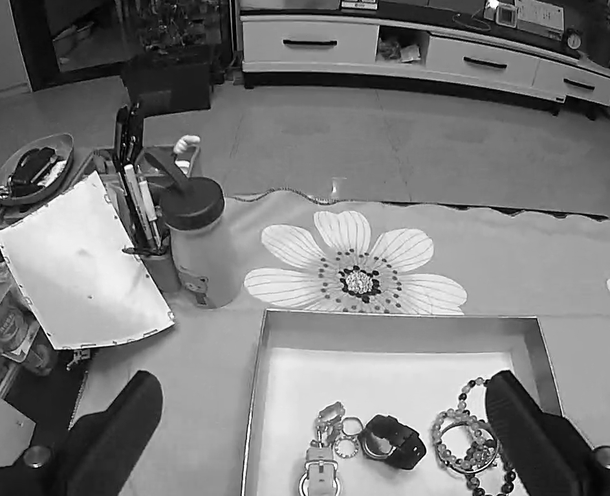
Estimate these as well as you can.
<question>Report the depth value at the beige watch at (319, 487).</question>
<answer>roughly 26.3 cm</answer>
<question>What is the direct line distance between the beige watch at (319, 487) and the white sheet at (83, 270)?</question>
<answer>roughly 32.6 cm</answer>
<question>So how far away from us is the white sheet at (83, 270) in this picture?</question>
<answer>roughly 39.1 cm</answer>
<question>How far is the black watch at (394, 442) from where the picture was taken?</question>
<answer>roughly 28.5 cm</answer>
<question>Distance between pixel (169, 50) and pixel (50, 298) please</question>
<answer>roughly 168.1 cm</answer>
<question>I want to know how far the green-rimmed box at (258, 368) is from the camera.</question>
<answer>roughly 32.9 cm</answer>
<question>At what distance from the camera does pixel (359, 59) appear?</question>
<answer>roughly 166.1 cm</answer>
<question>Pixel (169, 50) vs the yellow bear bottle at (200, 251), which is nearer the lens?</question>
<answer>the yellow bear bottle at (200, 251)</answer>
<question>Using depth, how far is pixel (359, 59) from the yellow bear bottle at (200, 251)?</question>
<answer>roughly 157.8 cm</answer>
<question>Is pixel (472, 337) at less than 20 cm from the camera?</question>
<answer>no</answer>
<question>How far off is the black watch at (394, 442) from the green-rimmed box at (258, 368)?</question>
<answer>roughly 13.0 cm</answer>
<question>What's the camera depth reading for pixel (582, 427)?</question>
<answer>roughly 33.3 cm</answer>
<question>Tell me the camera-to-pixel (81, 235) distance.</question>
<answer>roughly 40.2 cm</answer>
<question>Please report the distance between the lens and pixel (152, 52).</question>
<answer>roughly 163.8 cm</answer>
